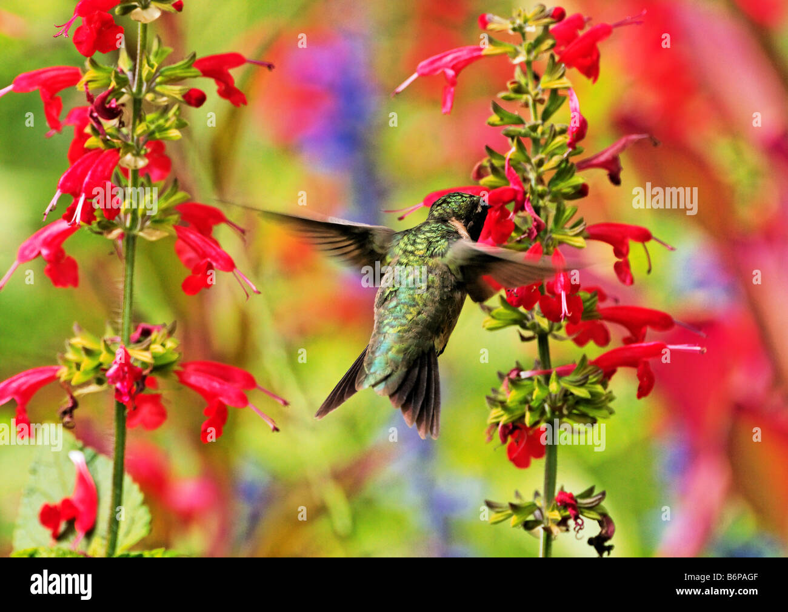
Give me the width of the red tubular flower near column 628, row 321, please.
1.1 centimeters.
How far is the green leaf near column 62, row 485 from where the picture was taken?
36.3 centimeters.
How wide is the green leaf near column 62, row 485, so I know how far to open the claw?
3.7 centimeters.
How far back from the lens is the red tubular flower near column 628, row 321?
36.9 centimeters.
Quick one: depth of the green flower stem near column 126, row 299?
33.1 centimeters.
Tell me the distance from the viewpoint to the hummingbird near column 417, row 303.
39.4 centimeters.
